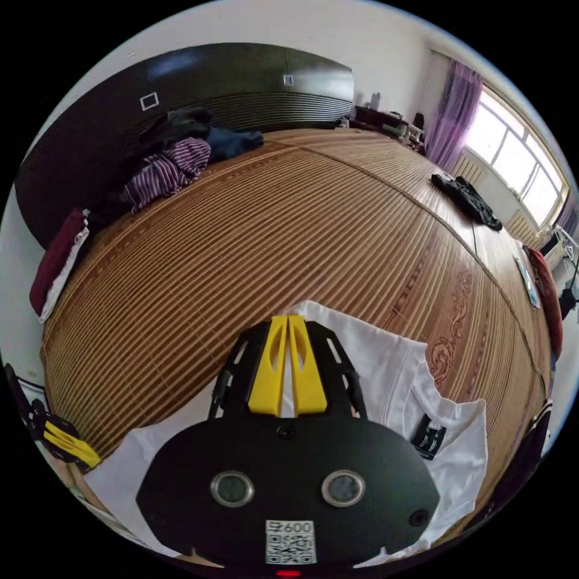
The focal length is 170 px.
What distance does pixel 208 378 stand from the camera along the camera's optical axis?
0.188m

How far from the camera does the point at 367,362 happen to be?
0.193 meters

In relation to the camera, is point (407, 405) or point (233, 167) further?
point (233, 167)

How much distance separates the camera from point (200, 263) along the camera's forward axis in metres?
0.259

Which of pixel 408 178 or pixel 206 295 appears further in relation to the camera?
pixel 408 178

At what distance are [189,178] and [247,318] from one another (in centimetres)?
45.9

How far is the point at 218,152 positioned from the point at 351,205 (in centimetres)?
47.9

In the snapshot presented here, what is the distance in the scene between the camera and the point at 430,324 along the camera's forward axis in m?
0.216

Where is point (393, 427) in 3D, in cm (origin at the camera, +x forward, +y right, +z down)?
(15.3, 13.5, 16.4)

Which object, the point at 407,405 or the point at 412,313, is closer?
the point at 407,405

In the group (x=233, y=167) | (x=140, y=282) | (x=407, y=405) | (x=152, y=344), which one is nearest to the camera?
(x=407, y=405)

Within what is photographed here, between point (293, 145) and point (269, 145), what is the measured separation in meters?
0.095

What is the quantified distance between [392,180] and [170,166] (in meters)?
0.680

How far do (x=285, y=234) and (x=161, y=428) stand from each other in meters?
0.352

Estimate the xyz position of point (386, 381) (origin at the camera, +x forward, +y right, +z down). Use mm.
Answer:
(180, 127, 107)

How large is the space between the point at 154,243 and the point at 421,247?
1.828ft

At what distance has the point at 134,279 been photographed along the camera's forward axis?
0.806 feet

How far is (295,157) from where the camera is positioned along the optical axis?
0.435 m

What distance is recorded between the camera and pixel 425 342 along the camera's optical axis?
20.5 centimetres

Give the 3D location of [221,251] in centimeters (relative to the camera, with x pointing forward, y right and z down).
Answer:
(26.9, -11.0, -7.7)

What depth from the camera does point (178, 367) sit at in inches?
7.51

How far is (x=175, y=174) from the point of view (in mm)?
343

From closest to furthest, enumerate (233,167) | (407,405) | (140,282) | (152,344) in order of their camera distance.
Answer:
(407,405)
(152,344)
(140,282)
(233,167)
